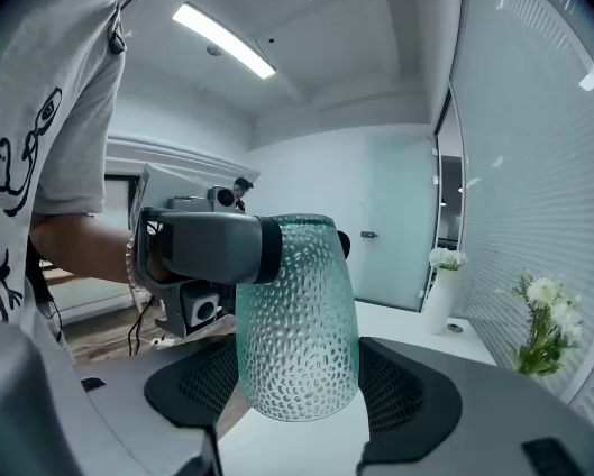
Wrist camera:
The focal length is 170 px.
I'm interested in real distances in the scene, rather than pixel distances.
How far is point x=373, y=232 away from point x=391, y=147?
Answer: 1108 mm
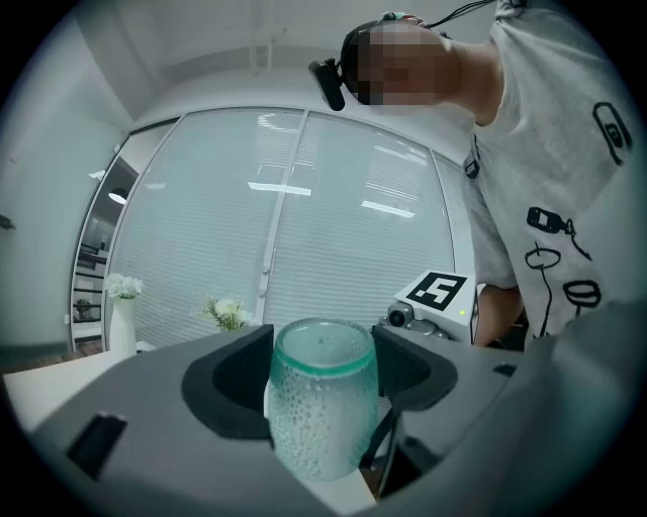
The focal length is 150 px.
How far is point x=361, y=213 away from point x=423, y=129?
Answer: 1350 mm
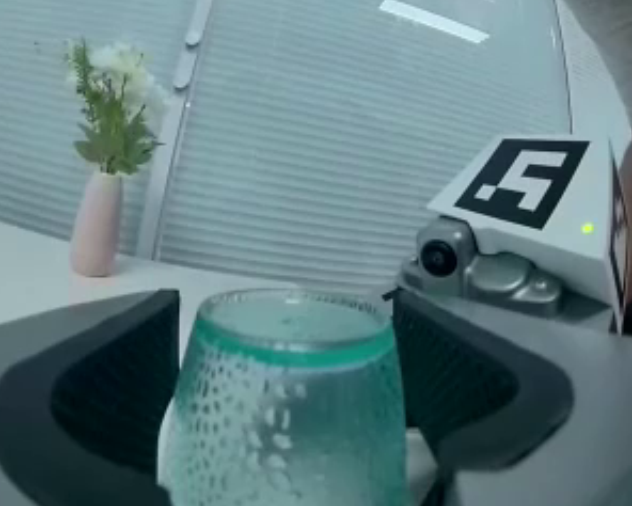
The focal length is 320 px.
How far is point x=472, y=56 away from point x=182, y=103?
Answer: 712 mm
